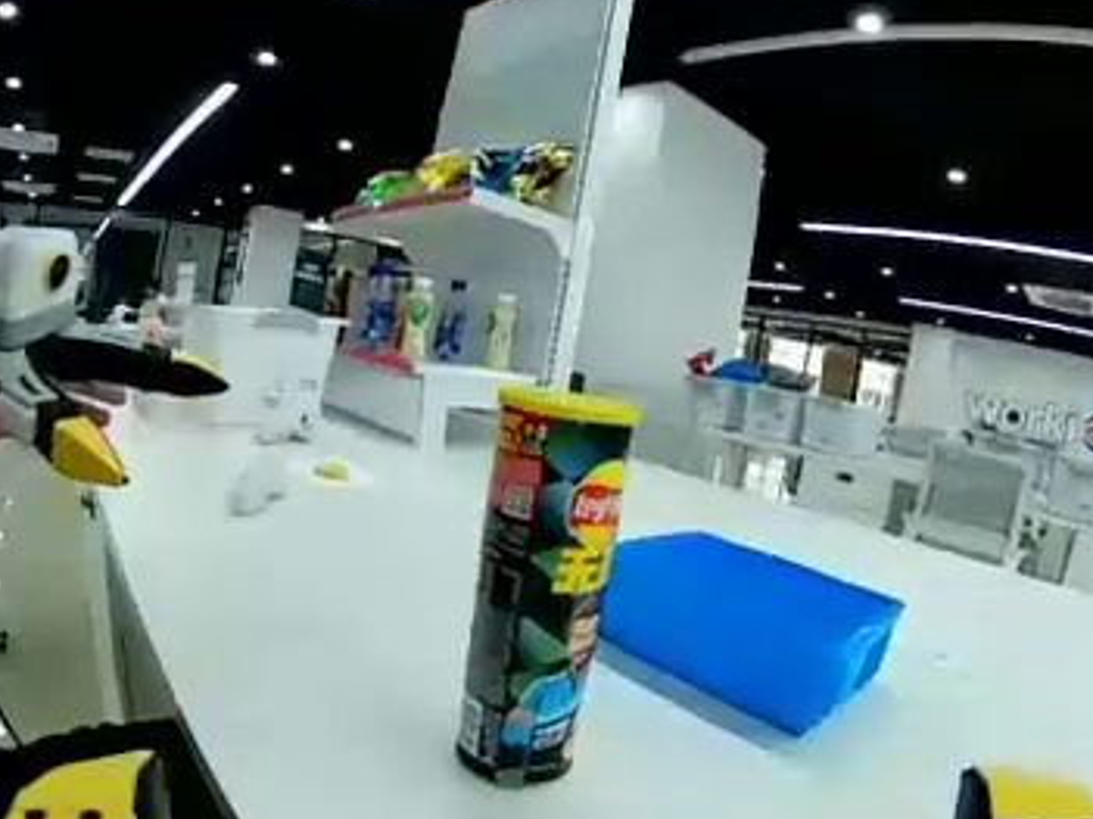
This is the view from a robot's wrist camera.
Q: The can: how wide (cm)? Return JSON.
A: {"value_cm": 6.1}
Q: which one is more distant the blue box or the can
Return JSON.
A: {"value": "blue box"}
